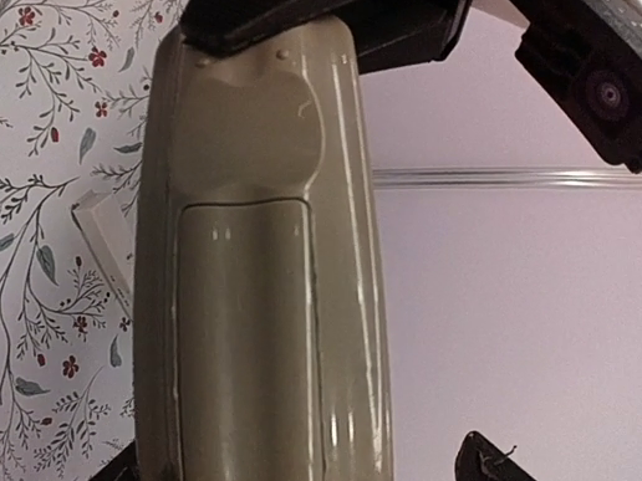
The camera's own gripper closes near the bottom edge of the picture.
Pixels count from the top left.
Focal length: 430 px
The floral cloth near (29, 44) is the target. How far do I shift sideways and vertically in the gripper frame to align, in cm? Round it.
Go 20 centimetres left and 12 centimetres up.
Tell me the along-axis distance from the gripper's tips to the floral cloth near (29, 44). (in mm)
Roughly 222 millimetres ahead of the tips.
